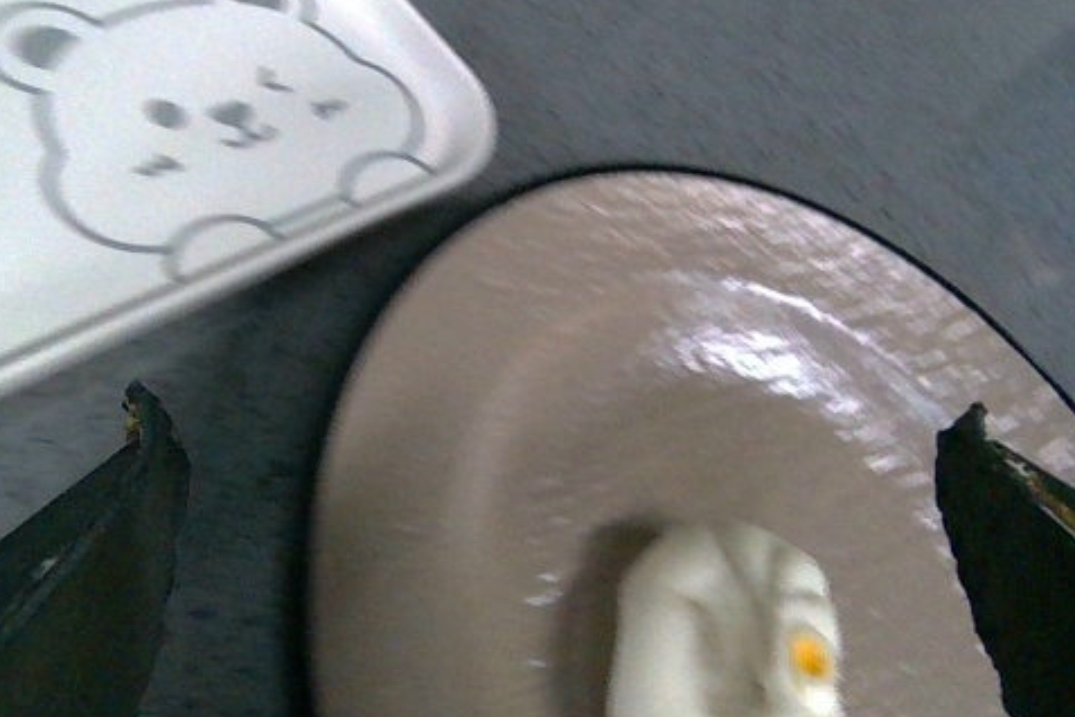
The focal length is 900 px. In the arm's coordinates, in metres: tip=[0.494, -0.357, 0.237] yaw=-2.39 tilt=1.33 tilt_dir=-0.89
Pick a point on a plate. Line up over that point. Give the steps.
Plate: pixel (632, 355)
Where the gripper would land: (393, 678)
Error right in the picture ≈ 0.055 m
Error up in the picture ≈ 0.087 m
Picture right, in the arm's axes = (cos(yaw), sin(yaw)) = (cos(-2.39), sin(-2.39)) = (-0.731, -0.683)
Picture up, in the arm's axes = (-sin(yaw), cos(yaw)) = (0.683, -0.731)
Move = error right * picture right + error up * picture up = 0.055 * (-0.731, -0.683) + 0.087 * (0.683, -0.731) = (0.019, -0.101) m
Goal = tip + move = (0.494, -0.357) + (0.019, -0.101) = (0.513, -0.458) m
Distance to move = sqrt(0.019^2 + (-0.101)^2) = 0.103 m
Lined up already (within 0.02 m)? 0.103 >= 0.02, so no
